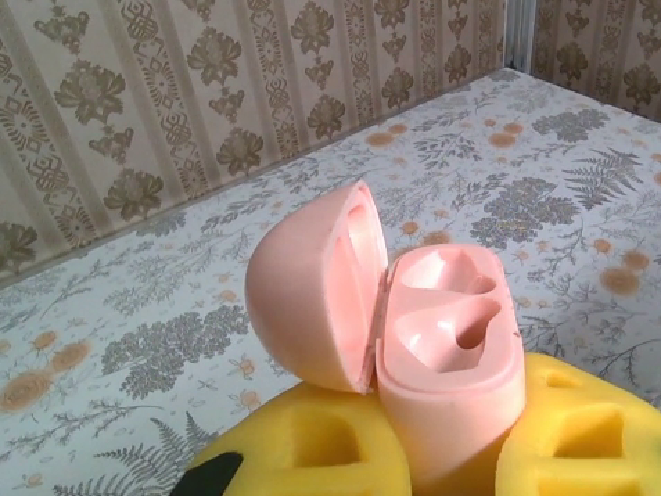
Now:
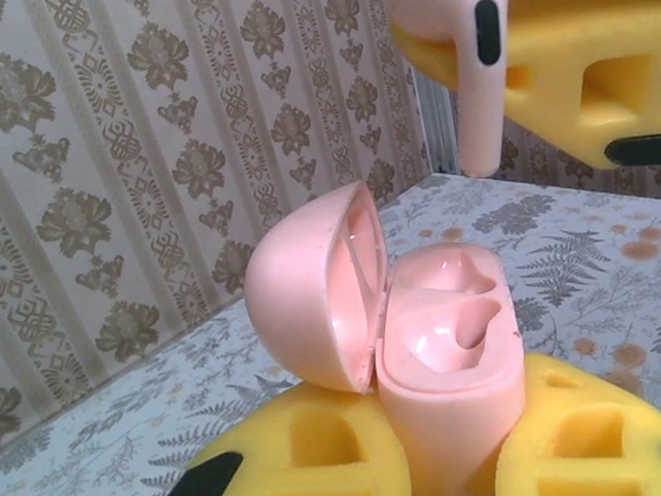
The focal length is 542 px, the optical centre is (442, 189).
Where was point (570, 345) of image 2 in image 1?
[590, 242]
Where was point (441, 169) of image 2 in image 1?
[512, 65]
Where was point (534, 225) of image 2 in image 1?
[585, 137]
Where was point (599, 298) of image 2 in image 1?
[624, 211]
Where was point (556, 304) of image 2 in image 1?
[588, 208]
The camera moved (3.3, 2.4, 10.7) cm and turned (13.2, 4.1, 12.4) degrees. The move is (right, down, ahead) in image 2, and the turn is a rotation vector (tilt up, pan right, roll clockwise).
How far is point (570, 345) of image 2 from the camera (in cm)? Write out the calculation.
In image 1: (590, 242)
Lens distortion: small
Without the rotation = (590, 242) rotated by (-13.2, -4.1, -12.4) degrees = (576, 340)
Shift in x = 576 − 570 = 6 px, too small to triangulate
Depth ≈ 49.3 cm
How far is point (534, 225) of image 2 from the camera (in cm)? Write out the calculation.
In image 1: (585, 137)
Lens distortion: small
Without the rotation = (585, 137) rotated by (-13.2, -4.1, -12.4) degrees = (543, 236)
Shift in y = 236 − 225 = 11 px
Pixels from centre = 236 − 189 = 47 px
Depth = (focal length × move down − pixels from centre × move ahead) ÷ shift = (542 × 2.4 − 47 × 10.7) ÷ 11 = (1300.8 − 502.9) ÷ 11 = 797.9 ÷ 11 = 72.5 cm
